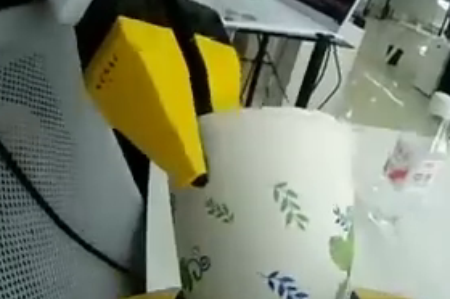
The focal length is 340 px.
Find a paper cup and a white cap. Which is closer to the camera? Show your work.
Paper cup: pixel (267, 233), depth ≈ 8.8 cm
White cap: pixel (442, 105), depth ≈ 33.1 cm
Depths: 8.8 < 33.1
Closer to the camera: paper cup
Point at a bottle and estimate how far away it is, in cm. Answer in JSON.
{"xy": [402, 185], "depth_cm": 36.2}
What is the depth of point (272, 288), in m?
0.09
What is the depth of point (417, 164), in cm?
34.9
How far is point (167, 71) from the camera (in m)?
0.09
